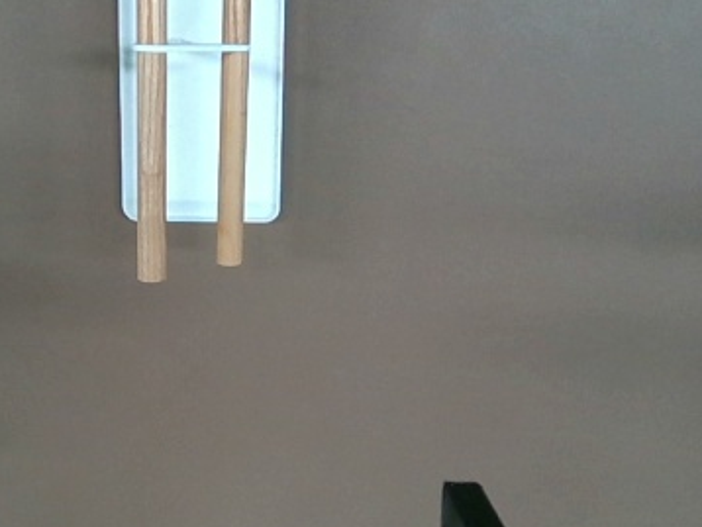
(1) By how much should the gripper move forward to bring its tips level with the rack at (x=197, y=18), in millimeters?
Solution: 333 mm
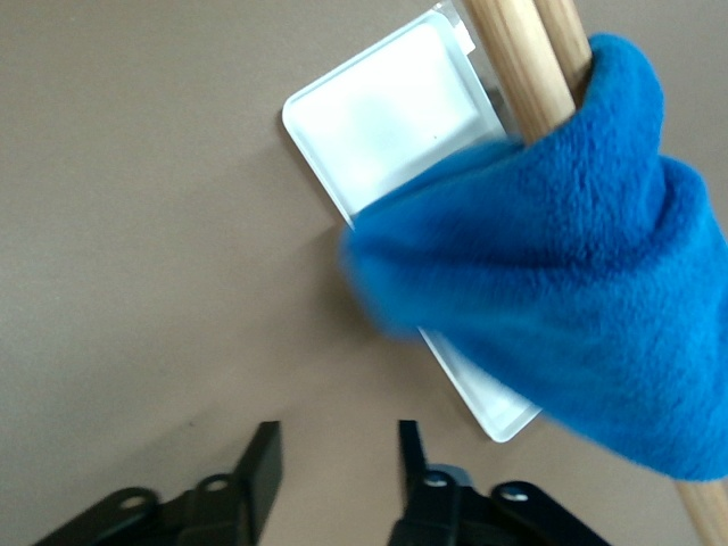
(2) By how much should the gripper move forward to bring its tips level with the rack at (x=387, y=126), in millimeters?
Solution: 83 mm
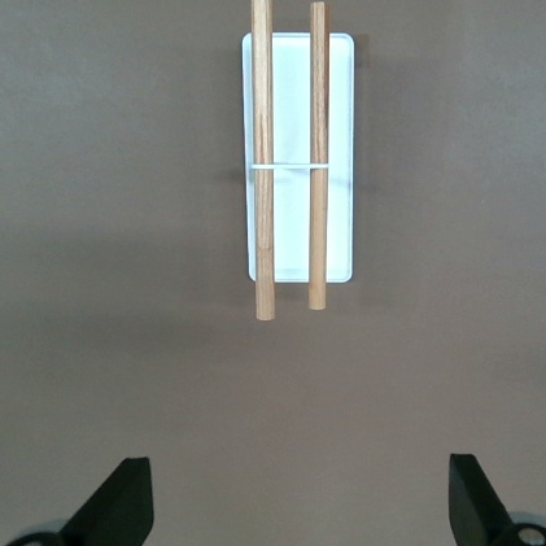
(3) By how much should the gripper move forward to bring its tips level with the rack at (x=293, y=88), in millimeters?
Solution: 336 mm
